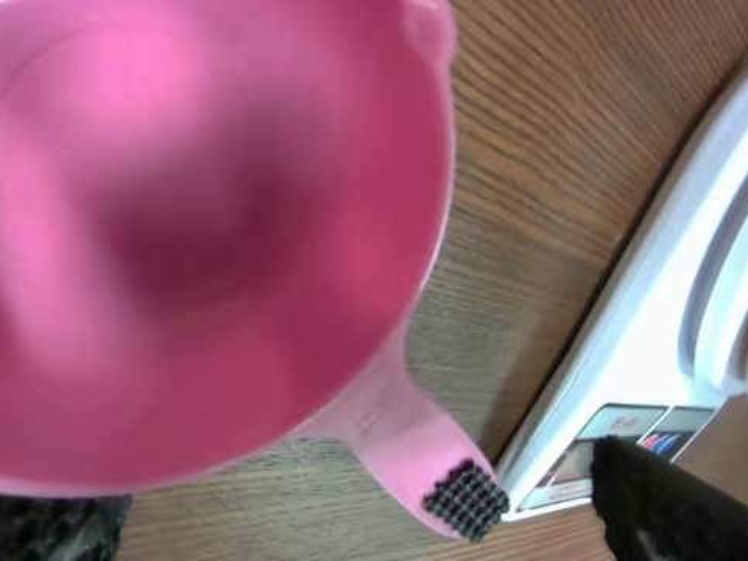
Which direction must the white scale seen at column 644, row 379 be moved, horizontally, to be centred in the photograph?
left
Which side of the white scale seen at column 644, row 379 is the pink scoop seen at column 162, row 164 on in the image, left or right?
left
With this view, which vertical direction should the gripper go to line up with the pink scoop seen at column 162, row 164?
up
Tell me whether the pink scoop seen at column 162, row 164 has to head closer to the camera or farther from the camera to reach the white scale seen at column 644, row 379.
farther
